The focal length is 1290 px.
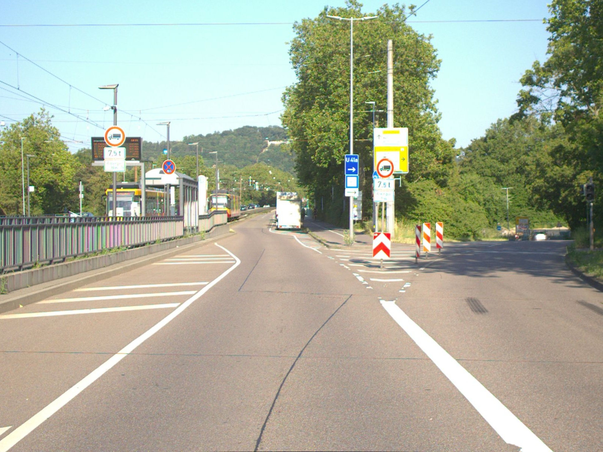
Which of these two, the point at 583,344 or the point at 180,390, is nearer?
the point at 180,390

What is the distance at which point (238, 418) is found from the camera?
32.0 feet

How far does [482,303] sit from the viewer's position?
930 inches

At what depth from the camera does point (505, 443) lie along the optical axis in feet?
28.9

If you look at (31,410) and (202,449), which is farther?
(31,410)

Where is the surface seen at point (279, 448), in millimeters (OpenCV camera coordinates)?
(-143, 1453, 8490)

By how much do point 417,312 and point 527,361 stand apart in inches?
279

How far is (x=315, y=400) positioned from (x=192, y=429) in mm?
1911

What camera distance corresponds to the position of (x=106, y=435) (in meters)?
9.07

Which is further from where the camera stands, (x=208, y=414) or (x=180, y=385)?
(x=180, y=385)

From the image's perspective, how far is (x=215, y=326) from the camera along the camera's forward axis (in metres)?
18.0

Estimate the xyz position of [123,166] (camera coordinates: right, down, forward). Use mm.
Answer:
(-5008, -1657, 36402)

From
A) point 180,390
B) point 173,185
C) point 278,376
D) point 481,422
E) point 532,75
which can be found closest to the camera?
point 481,422

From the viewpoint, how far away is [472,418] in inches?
393

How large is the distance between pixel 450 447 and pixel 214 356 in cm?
569

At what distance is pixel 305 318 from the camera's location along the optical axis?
1962 cm

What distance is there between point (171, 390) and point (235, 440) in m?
2.49

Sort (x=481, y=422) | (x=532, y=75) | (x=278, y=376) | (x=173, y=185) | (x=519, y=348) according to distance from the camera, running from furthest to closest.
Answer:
(x=532, y=75) → (x=173, y=185) → (x=519, y=348) → (x=278, y=376) → (x=481, y=422)

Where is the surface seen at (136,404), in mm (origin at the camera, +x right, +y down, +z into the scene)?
(-1329, 1436, 10439)

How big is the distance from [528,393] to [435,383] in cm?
94

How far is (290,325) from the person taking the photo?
18306 mm

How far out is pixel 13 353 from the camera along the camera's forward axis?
14.0 meters

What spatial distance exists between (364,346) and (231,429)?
6.05m
